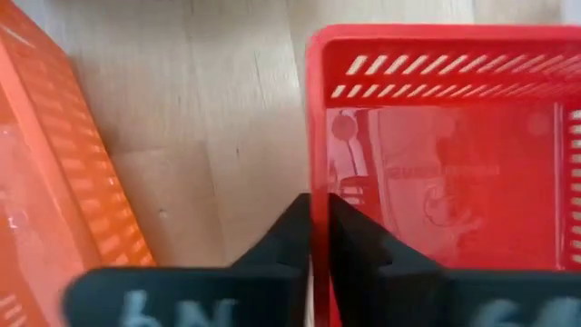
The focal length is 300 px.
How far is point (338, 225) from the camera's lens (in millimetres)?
85

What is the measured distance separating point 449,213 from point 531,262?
55mm

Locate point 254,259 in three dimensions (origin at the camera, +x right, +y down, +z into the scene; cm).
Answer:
(-0.7, 2.0, 6.2)

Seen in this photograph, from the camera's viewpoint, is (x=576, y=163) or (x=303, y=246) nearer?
(x=303, y=246)

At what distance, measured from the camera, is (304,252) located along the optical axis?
66 mm

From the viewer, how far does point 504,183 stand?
0.483 ft

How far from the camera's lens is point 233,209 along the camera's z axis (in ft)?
0.442

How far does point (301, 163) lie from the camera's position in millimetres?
137

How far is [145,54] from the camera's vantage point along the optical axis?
128 millimetres

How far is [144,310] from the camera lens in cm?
3.5

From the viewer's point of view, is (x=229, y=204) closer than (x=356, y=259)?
No

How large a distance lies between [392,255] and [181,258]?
0.103 metres

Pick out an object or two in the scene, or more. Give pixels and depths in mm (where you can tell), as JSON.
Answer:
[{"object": "mid-table red basket", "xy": [444, 182], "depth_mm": 142}, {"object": "orange basket", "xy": [45, 182]}]

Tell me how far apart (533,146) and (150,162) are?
187mm

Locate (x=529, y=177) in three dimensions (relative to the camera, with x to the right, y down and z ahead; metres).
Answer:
(0.123, 0.007, 0.148)

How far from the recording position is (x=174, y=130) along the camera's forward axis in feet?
0.426

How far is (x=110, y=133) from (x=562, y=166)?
220mm

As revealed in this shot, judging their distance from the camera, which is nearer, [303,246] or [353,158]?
[303,246]
